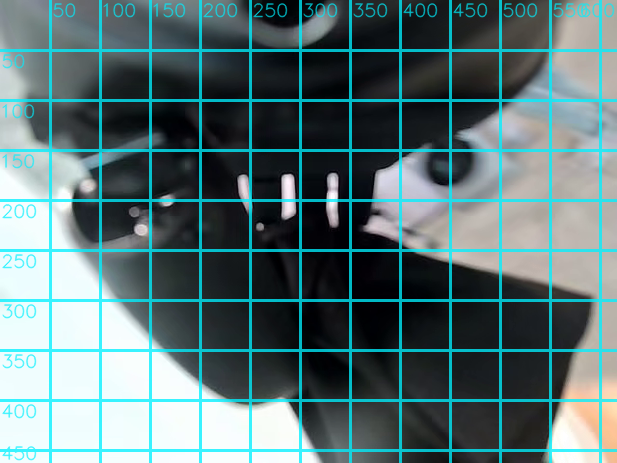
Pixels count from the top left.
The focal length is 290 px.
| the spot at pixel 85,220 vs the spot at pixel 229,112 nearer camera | The spot at pixel 229,112 |
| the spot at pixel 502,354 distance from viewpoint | 73 mm |
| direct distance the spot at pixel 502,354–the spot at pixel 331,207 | 67 mm |
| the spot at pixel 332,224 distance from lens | 105 mm |
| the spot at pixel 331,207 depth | 108 mm |
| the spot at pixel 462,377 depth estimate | 72 mm |
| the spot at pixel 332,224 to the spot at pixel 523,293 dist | 60 mm |
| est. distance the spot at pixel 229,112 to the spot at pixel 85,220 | 79 mm |
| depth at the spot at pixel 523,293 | 82 mm |
